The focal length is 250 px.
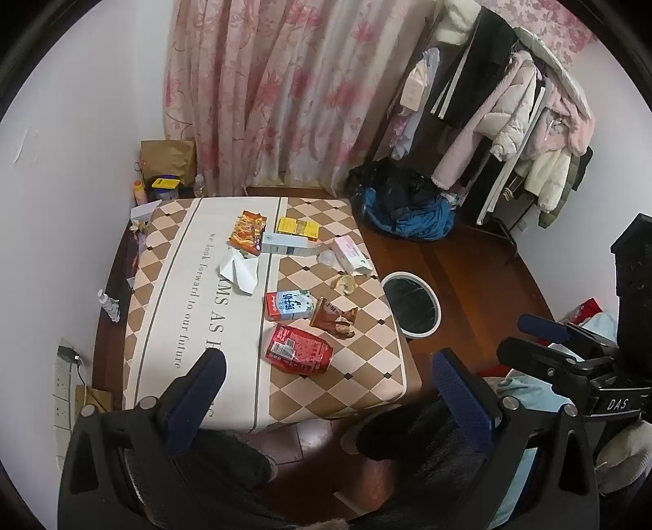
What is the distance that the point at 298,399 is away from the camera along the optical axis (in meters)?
0.387

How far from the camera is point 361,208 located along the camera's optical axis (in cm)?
123.8

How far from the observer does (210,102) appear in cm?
73.5

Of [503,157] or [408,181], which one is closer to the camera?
[503,157]

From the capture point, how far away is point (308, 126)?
3.815ft

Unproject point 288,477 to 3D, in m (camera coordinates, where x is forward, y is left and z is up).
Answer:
(0.603, 0.126, -0.642)

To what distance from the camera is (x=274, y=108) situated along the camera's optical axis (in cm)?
101.3

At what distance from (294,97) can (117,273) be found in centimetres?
115.8

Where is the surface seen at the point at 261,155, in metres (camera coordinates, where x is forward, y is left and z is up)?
(1.244, 0.369, 0.677)

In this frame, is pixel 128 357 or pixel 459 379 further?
pixel 128 357

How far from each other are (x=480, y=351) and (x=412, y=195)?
2.884 feet

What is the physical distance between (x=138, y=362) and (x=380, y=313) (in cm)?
50.2

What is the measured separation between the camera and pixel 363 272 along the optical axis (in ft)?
1.894

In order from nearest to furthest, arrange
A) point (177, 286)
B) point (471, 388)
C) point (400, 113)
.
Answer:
point (471, 388)
point (177, 286)
point (400, 113)

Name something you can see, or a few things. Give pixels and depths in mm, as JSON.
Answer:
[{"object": "orange snack bag", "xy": [247, 230], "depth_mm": 550}, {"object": "round bin", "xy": [412, 304], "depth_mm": 917}, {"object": "pink packet", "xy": [352, 254], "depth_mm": 567}, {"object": "clothes rack", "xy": [509, 122], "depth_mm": 720}, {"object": "crushed red can", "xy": [298, 349], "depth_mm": 389}, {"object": "fruit peel", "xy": [345, 283], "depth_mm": 554}]

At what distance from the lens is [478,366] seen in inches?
39.96

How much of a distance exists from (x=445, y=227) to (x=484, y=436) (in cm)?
149.9

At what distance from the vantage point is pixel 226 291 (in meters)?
0.471
